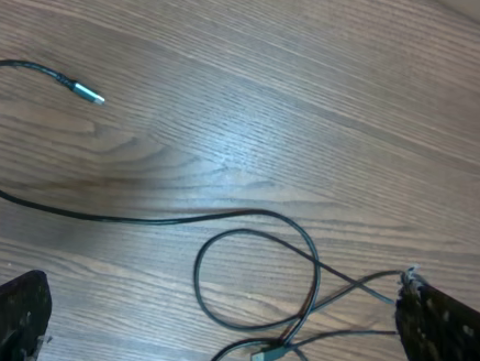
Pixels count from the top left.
Tell me the sideways offset of the silver-tipped plug relative to the end effector. Report lengths in cm. Roughly is fine. Spell it out.

left thirteen centimetres

Is the silver-tipped plug still farther away than 10 centimetres along the line the tool tip is pointing? (yes/no)

yes

